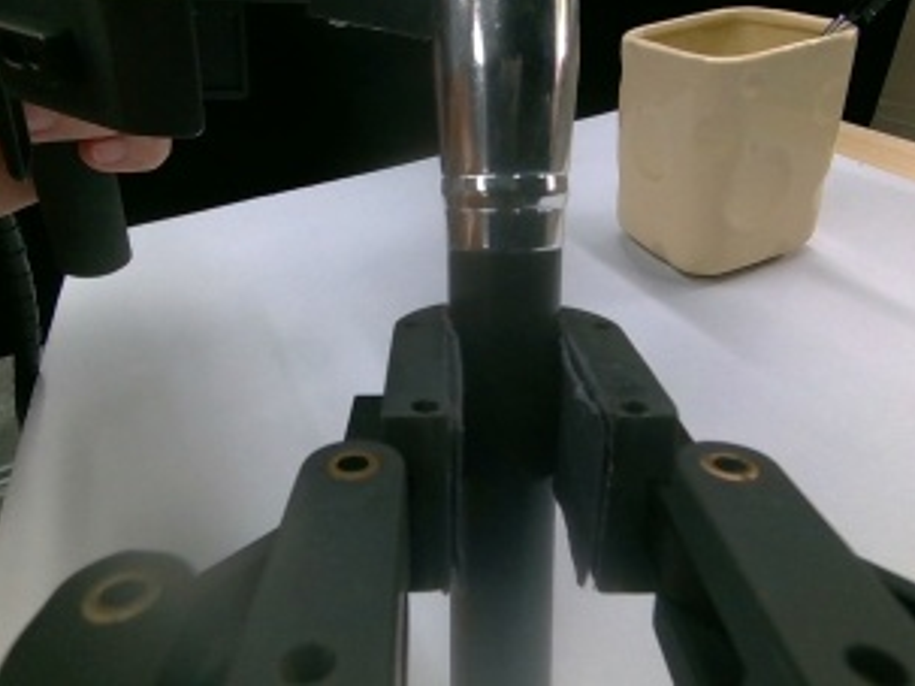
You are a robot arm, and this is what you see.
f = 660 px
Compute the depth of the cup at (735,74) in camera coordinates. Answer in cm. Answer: It's roughly 27 cm from the lens.
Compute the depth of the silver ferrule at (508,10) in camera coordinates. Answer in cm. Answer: It's roughly 7 cm from the lens.
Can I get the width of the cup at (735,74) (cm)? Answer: Around 9 cm across.
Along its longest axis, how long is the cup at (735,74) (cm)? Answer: Best guess, 14 cm.
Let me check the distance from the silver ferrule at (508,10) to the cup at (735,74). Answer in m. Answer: Around 0.23 m, point to point.
